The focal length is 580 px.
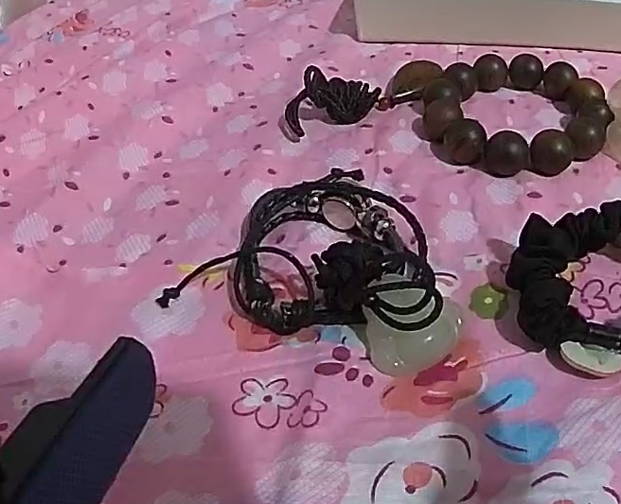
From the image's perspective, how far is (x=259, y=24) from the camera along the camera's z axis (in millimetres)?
378

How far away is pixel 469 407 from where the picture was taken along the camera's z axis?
0.548 feet

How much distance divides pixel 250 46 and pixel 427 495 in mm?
285

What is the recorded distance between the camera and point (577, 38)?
1.006 ft

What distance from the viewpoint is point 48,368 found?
0.198m

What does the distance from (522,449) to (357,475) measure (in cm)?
4.7

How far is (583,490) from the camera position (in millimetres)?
137

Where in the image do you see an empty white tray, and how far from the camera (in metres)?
(589,22), 0.297 metres

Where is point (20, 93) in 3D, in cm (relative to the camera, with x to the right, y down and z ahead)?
(-20.0, -10.0, 35.3)

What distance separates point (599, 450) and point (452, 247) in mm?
97

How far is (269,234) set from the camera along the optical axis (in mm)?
235

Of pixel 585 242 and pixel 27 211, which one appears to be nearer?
pixel 585 242

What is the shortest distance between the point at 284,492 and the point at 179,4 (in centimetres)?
38.9

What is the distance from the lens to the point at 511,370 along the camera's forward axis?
0.173 meters

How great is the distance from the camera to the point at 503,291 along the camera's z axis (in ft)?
0.643

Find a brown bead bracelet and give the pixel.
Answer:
[508, 126]

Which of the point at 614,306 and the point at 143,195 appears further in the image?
the point at 143,195

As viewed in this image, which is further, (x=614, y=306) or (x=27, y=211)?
(x=27, y=211)

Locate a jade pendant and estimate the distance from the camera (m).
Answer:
(334,277), 0.192 m

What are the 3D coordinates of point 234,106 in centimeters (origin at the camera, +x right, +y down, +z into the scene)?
(-4.3, -7.9, 31.3)

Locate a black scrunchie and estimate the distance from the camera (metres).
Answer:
(608, 286), 0.186 metres
